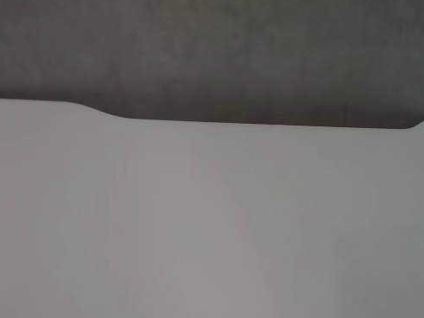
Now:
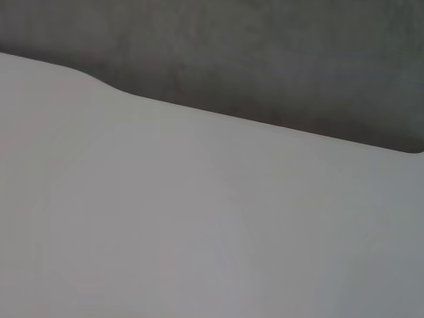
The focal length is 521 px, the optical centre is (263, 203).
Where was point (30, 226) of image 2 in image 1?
[57, 269]
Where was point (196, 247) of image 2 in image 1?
[211, 263]
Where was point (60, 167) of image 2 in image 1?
[75, 205]
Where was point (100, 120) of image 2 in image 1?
[104, 150]
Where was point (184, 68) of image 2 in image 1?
[175, 83]
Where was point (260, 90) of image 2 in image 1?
[251, 92]
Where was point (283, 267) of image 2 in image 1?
[294, 269]
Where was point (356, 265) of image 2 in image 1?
[362, 255]
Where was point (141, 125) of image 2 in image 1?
[142, 149]
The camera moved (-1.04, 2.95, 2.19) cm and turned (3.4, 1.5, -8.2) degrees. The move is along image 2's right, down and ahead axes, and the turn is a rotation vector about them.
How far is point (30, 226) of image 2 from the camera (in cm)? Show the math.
Match in image 1: (57, 269)
Lens distortion: small
With the camera's turn undone = (57, 269) rotated by (-3.4, -1.5, 8.2) degrees = (30, 270)
Disparity in y = 270 − 226 = 44 px
Pixels from centre = 270 − 203 = 67 px
Depth = (focal length × move down − pixels from centre × move ahead) ÷ disparity = (521 × 2.95 − 67 × 2.19) ÷ 44 = (1536.95 − 146.73) ÷ 44 = 1390.22 ÷ 44 = 31.6 cm
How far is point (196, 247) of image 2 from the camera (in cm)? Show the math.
Match in image 1: (211, 263)
Lens distortion: small
With the camera's turn undone = (211, 263) rotated by (-3.4, -1.5, 8.2) degrees = (186, 286)
Disparity in y = 286 − 247 = 39 px
Pixels from centre = 286 − 203 = 83 px
Depth = (focal length × move down − pixels from centre × move ahead) ÷ disparity = (521 × 2.95 − 83 × 2.19) ÷ 39 = (1536.95 − 181.77) ÷ 39 = 1355.18 ÷ 39 = 34.7 cm
